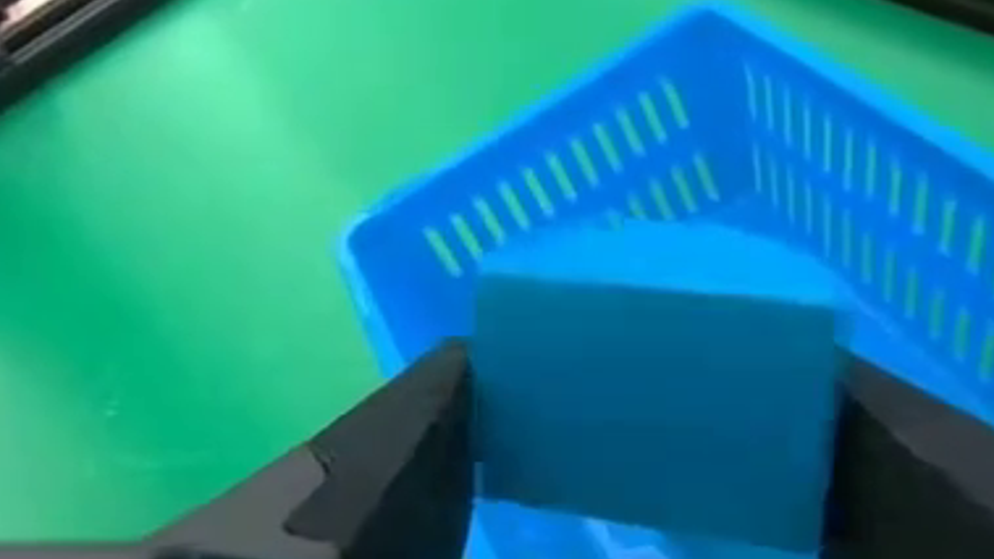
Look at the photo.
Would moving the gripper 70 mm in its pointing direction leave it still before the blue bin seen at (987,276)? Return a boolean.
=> false
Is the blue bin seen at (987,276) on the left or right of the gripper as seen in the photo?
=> right
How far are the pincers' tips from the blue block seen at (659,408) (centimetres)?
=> approx. 2.2 cm
